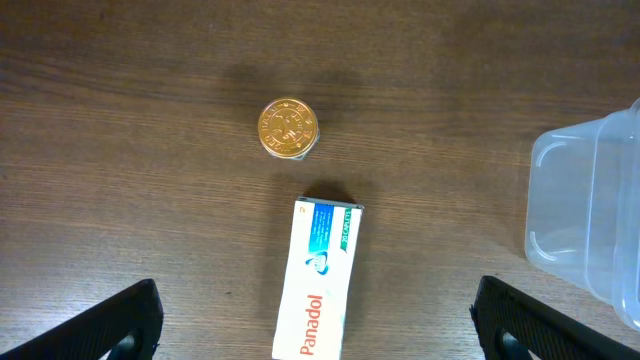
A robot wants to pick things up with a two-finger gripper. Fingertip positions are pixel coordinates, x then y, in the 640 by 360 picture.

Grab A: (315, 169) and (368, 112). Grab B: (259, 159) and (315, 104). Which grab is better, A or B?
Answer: B

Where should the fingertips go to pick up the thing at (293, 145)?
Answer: [[253, 152], [328, 117]]

